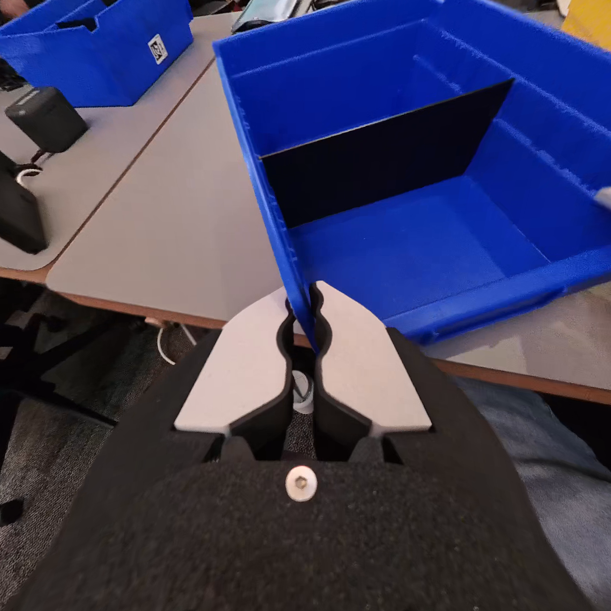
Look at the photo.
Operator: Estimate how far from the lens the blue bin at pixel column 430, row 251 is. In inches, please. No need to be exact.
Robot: 9 inches
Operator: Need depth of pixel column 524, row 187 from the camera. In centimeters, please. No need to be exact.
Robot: 20 centimeters
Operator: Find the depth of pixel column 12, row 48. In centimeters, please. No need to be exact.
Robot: 41 centimeters
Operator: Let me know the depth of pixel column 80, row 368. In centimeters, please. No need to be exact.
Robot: 98 centimeters
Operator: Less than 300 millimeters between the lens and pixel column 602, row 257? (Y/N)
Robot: Y
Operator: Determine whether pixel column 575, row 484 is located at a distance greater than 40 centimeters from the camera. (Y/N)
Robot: N
